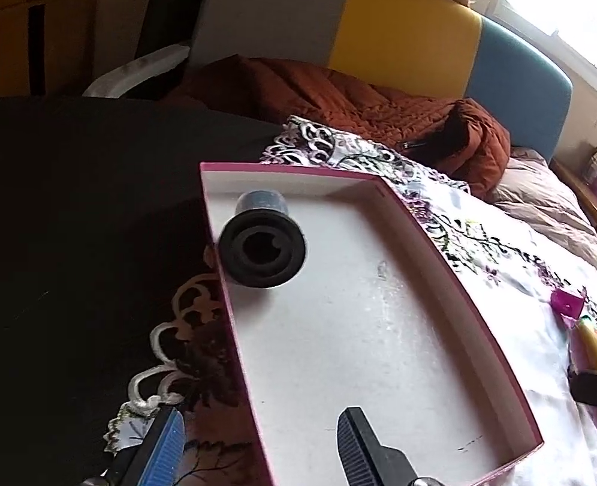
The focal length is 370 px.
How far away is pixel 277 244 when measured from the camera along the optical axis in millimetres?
246

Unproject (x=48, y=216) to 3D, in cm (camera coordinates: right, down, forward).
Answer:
(-21.2, -3.3, 26.6)

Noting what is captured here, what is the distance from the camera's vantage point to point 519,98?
35.51 inches

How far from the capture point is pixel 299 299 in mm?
257

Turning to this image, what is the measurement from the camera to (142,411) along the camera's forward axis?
0.169 meters

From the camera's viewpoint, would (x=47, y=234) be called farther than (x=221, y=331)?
Yes

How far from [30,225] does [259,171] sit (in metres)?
0.210

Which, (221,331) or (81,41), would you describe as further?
(81,41)

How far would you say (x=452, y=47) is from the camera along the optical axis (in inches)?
33.89

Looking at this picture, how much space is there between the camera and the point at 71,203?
285mm

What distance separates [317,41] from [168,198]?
0.779 metres

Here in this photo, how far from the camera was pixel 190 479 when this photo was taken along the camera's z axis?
147mm

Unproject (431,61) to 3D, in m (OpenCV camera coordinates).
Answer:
(0.366, -0.510, 0.880)

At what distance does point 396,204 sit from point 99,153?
1.041 ft

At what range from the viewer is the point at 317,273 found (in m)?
0.283

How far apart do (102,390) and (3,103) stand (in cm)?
57.8

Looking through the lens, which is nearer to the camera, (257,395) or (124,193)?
(257,395)

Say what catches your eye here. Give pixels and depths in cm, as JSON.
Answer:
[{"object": "rust-brown quilt", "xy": [345, 101], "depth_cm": 77.8}]
